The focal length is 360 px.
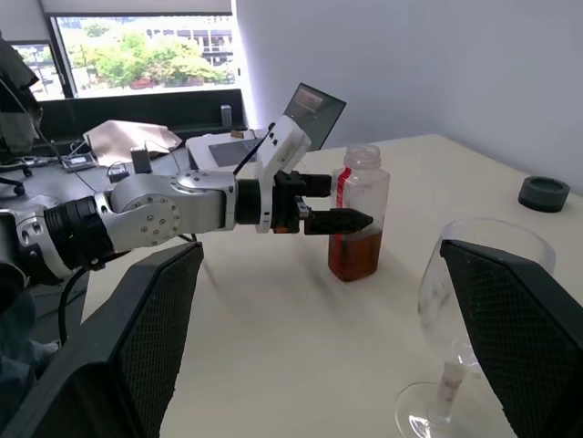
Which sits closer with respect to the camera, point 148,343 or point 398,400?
point 148,343

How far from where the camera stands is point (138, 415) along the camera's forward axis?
6.4 cm

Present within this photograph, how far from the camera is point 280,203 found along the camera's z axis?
1.154 feet

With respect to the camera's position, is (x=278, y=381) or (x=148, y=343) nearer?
(x=148, y=343)

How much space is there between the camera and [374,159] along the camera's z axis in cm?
36.0

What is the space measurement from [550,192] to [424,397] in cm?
41.6

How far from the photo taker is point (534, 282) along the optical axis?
0.071 m

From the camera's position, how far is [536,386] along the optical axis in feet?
0.218

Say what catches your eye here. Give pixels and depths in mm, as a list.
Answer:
- drink [354,255]: 398 mm

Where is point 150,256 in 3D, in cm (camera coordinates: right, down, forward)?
(-3.3, 0.9, 8.7)

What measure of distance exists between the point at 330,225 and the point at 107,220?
203mm

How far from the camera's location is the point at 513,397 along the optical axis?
73mm

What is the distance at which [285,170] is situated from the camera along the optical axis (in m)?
0.347

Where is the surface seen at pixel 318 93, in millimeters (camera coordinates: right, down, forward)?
(87, -349, 991)

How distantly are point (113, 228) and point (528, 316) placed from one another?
307 millimetres

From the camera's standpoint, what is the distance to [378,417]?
277mm

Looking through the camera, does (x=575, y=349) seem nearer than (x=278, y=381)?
Yes

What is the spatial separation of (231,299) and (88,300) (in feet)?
0.522
